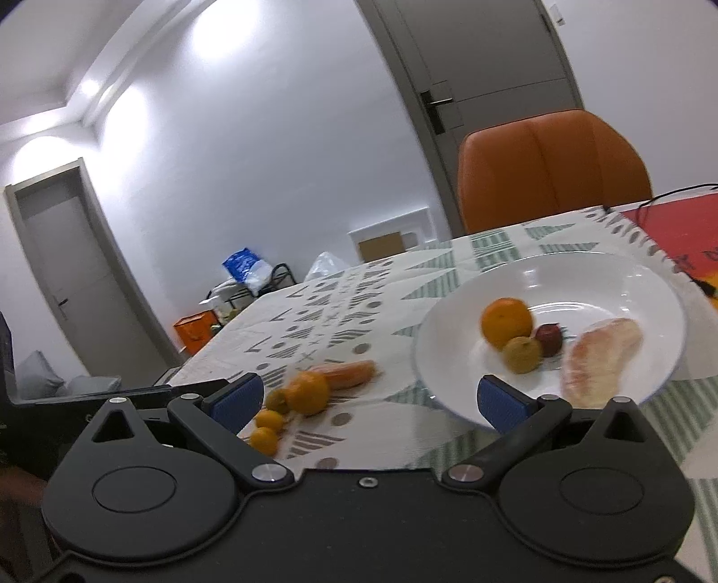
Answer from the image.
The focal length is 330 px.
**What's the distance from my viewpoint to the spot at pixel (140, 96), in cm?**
171

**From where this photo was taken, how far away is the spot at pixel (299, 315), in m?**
0.50

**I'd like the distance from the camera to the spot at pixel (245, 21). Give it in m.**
1.37

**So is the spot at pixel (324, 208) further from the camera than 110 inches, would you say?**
no

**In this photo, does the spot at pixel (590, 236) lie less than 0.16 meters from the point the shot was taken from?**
no

